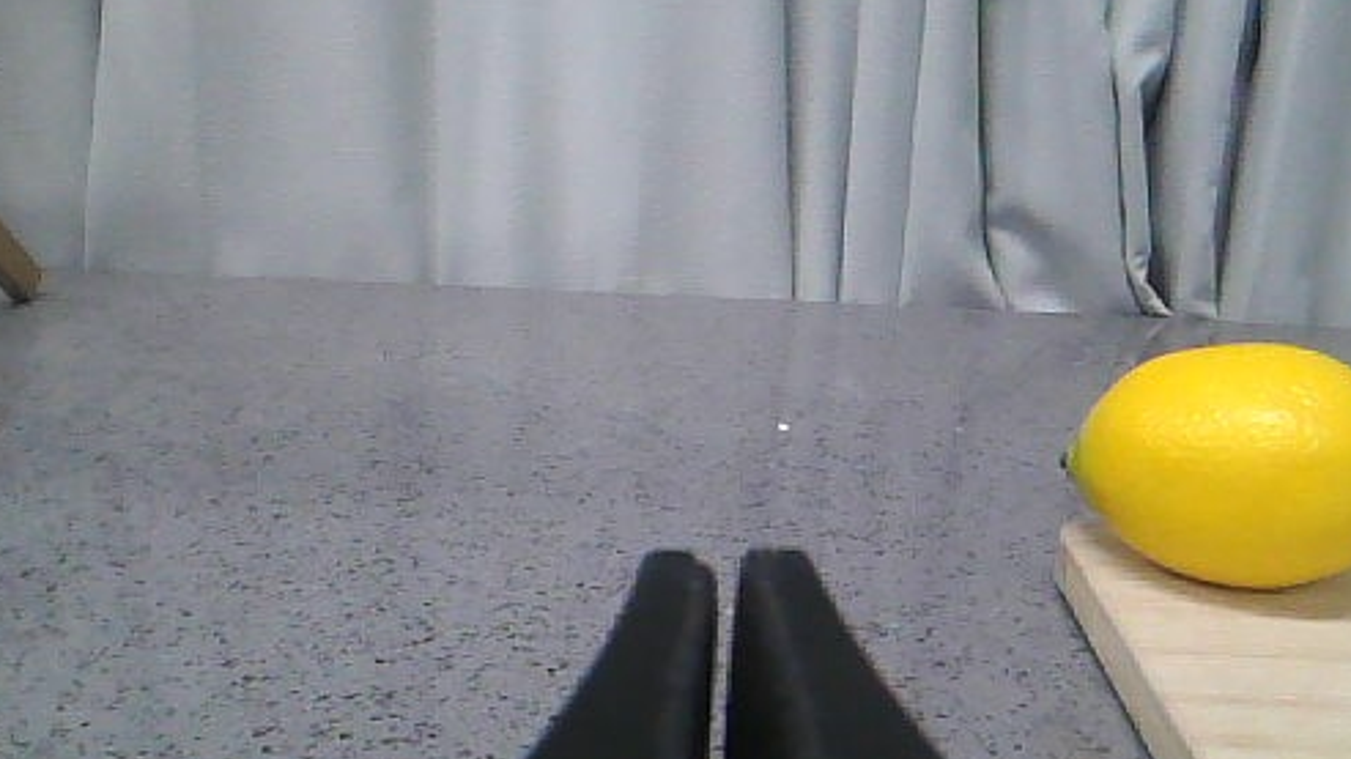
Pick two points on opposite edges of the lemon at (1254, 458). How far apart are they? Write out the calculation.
Physical size ~ 7.2 cm
Edges: (1154, 559), (1346, 367)
Size in pixels = sqrt((1346 - 1154)**2 + (559 - 367)**2) = 272 px
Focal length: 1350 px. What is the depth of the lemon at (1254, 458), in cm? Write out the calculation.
Distance = focal length * physical size / size in pixels = 1350 * 7.2 / 272 = 35.7 cm
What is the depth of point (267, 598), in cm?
38.2
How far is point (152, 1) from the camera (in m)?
0.673
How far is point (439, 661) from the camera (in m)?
0.352
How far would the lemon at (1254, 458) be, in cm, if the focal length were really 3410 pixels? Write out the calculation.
Distance = focal length * physical size / size in pixels = 3410 * 7.2 / 272 = 90.3 cm
